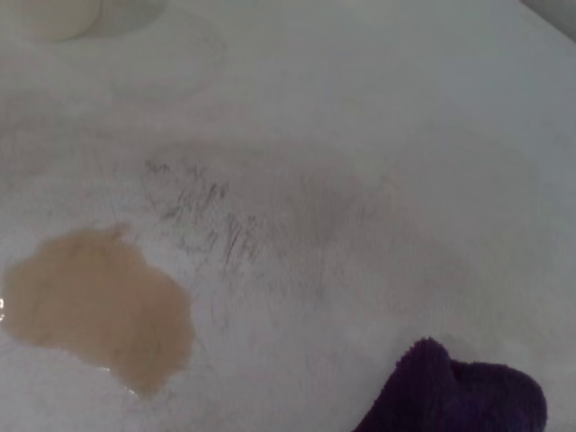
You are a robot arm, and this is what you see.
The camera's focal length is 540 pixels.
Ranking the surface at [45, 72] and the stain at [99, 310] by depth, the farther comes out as the surface at [45, 72].
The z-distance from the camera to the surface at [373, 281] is 0.226 m.
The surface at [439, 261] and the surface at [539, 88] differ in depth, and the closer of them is the surface at [439, 261].
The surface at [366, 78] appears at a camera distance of 0.290 m.
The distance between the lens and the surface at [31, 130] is 0.245 m.
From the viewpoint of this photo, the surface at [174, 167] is 0.244 m away.
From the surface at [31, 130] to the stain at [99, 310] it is 0.095 m.
